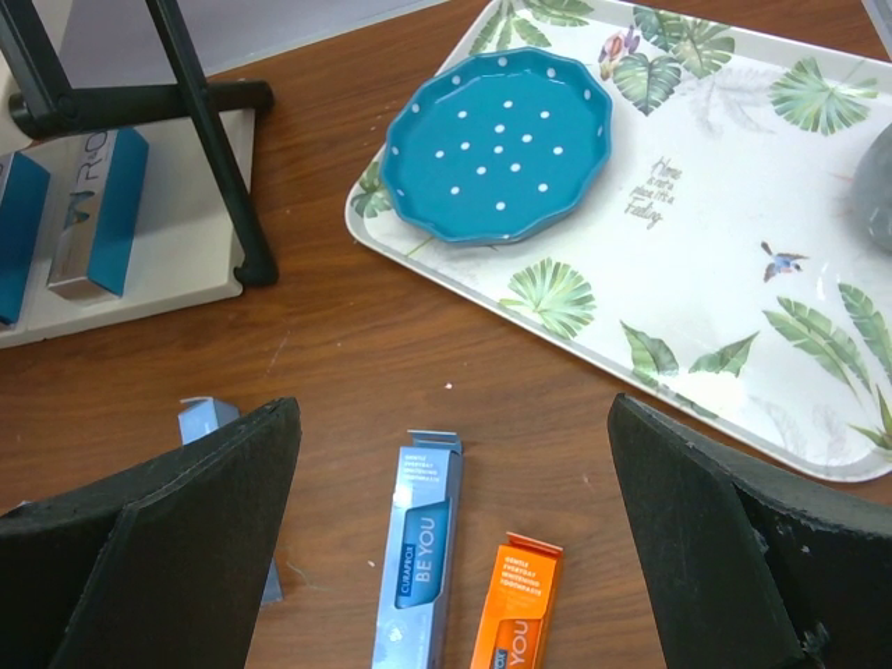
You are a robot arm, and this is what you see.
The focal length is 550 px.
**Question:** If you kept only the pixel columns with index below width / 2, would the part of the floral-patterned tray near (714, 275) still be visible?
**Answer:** no

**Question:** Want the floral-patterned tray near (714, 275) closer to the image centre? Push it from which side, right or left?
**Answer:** right

